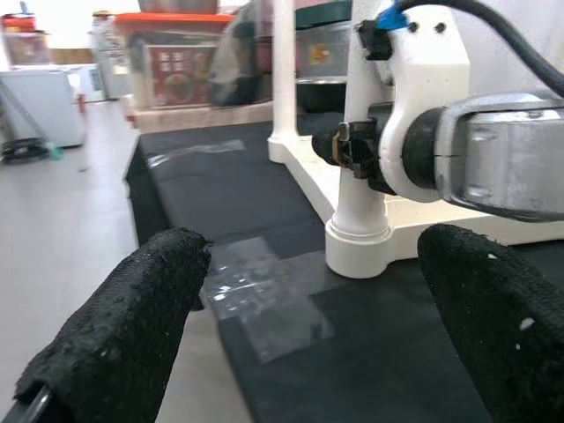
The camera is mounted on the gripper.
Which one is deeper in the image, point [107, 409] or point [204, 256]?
That's point [204, 256].
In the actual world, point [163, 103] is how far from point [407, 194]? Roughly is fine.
Roughly 109cm in a straight line.
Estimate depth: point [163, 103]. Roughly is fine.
Close to 114cm.
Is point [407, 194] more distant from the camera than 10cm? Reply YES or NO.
YES
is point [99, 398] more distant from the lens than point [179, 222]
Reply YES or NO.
NO
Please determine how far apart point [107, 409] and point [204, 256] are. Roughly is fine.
Around 5cm.
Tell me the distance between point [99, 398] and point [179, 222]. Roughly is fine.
Best guess: 35cm.
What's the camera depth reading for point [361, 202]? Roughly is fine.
Depth: 27cm.
